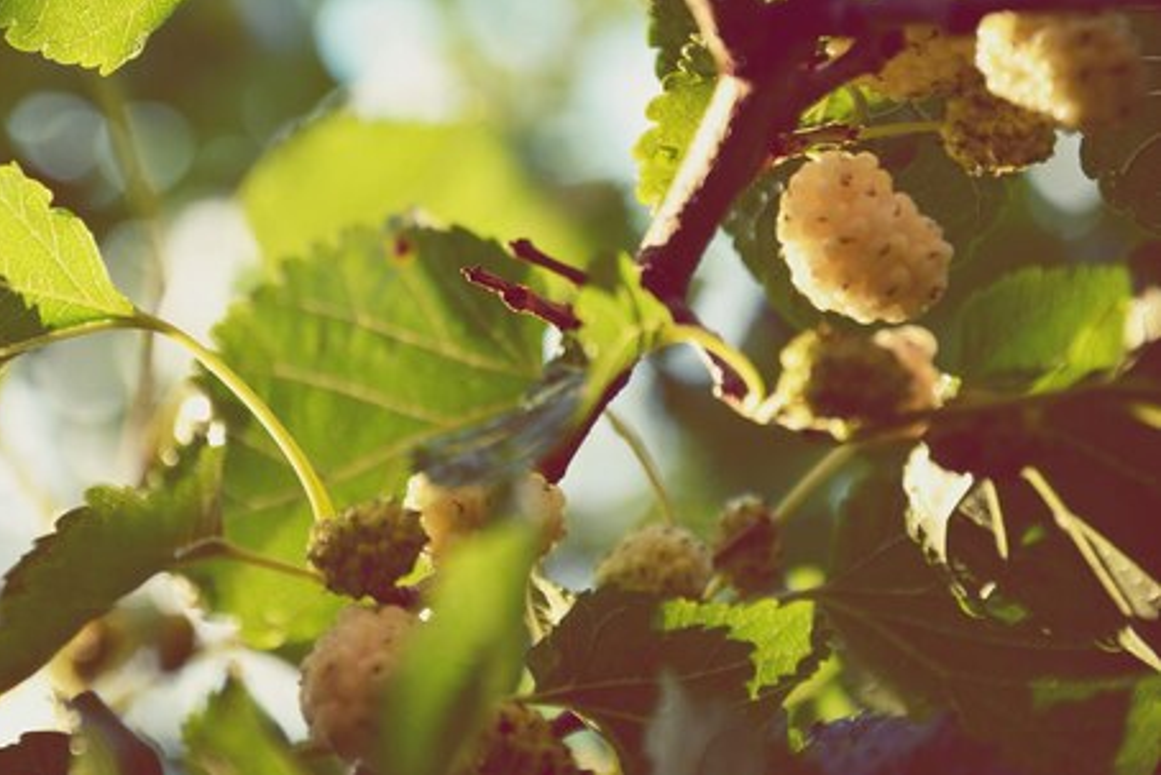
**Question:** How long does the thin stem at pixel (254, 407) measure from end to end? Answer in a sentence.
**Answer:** The length of the thin stem at pixel (254, 407) is about 3.1 cm.

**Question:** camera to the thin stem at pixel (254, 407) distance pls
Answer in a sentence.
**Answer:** Measured from the camera, the thin stem at pixel (254, 407) is 35.4 cm away.

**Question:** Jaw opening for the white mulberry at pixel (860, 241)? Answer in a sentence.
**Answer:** To grasp the white mulberry at pixel (860, 241), the gripper must open about 1.6 cm.

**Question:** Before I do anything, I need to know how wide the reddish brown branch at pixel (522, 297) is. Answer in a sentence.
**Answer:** Side to side, the width of the reddish brown branch at pixel (522, 297) is about 0.3 cm.

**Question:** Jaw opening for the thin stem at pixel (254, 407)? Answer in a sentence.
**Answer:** A grasp on the thin stem at pixel (254, 407) requires a jaw opening of about 0.2 cm.

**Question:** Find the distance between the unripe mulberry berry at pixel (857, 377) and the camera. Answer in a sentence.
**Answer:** The z-distance from the camera to the unripe mulberry berry at pixel (857, 377) is 29.1 cm.

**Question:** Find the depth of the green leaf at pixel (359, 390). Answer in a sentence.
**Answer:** The estimated depth of the green leaf at pixel (359, 390) from the camera is 40.7 cm.

